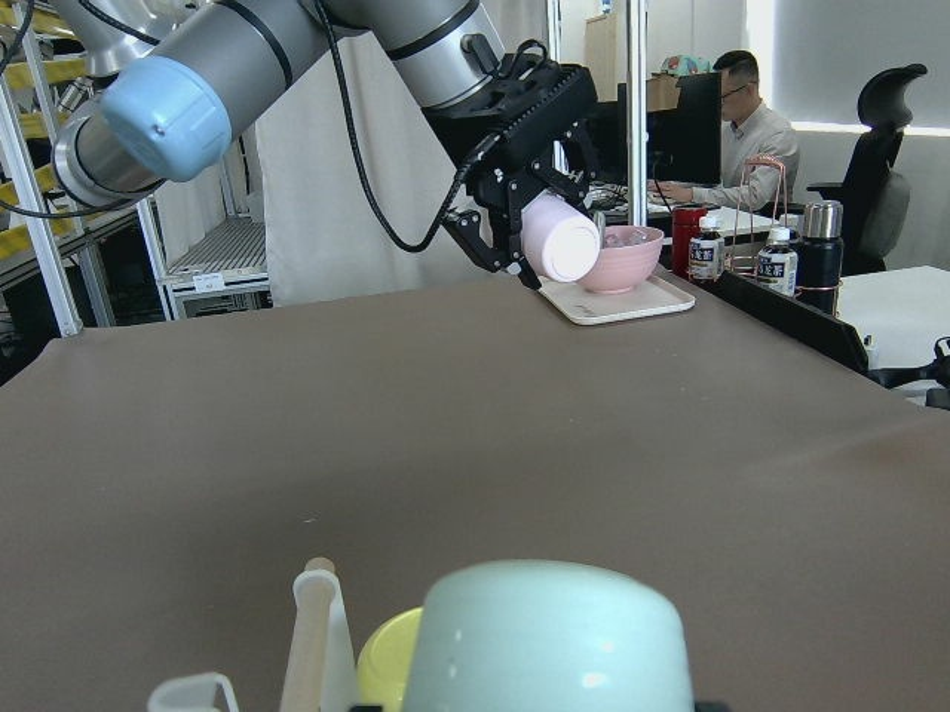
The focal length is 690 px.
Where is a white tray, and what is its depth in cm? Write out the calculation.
Position in the image: (655, 297)
Edge pixels: (553, 302), (694, 296)
Apparent size = √((694 - 553)² + (302 - 296)²) = 141 px
True size ≈ 24.2 cm
Distance = focal length · true size / apparent size = 690 · 24.2 / 141 = 118.4 cm
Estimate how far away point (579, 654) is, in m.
0.123
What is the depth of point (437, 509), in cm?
66.0
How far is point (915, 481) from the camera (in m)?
0.625
